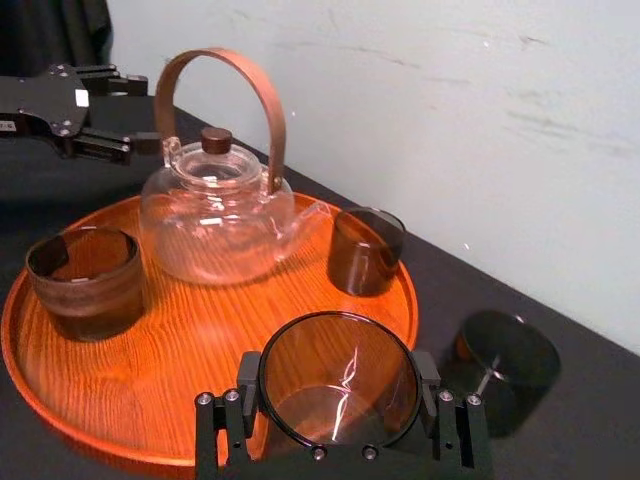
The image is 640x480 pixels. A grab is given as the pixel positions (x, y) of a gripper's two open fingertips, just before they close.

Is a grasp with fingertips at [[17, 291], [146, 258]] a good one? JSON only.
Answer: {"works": true}

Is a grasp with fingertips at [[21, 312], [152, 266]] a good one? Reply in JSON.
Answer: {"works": true}

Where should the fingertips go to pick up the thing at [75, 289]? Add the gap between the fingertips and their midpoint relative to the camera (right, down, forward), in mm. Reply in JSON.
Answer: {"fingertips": [[19, 301], [156, 270]], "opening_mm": 90, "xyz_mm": [-170, 29, 290]}

